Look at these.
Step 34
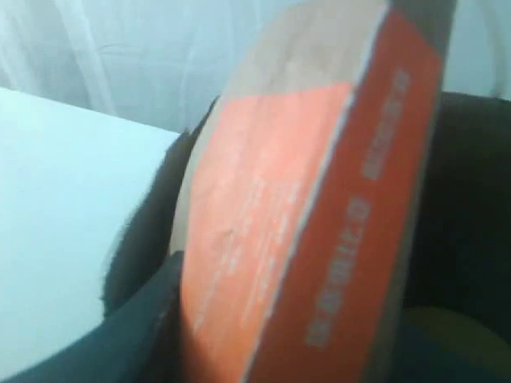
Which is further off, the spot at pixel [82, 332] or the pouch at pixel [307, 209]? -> Looks like the spot at pixel [82, 332].
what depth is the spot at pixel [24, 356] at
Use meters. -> I'd estimate 0.391m.
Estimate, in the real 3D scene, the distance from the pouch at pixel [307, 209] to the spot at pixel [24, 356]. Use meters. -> approx 0.425m
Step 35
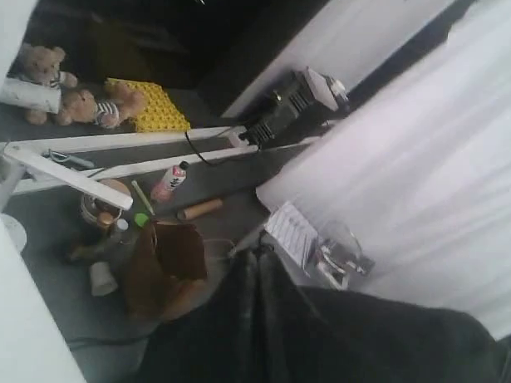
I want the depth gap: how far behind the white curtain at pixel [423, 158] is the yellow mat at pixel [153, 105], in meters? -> The yellow mat at pixel [153, 105] is farther by 0.473m.
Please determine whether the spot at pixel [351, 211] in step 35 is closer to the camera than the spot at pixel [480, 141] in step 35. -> no
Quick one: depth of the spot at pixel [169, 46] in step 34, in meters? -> The spot at pixel [169, 46] in step 34 sits about 0.669m away.
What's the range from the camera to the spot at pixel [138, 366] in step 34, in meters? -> It's roughly 0.066m from the lens.
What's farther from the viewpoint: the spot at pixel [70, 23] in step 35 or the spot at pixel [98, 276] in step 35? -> The spot at pixel [70, 23] in step 35, by depth.
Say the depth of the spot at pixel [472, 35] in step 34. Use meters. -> Its depth is about 0.468m.
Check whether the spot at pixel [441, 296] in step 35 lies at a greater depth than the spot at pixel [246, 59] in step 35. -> no
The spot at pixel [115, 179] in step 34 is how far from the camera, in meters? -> 0.571m.
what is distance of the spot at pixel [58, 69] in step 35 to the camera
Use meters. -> It's about 1.368m away.
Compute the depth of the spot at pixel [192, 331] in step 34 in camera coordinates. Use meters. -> The spot at pixel [192, 331] in step 34 sits about 0.078m away.
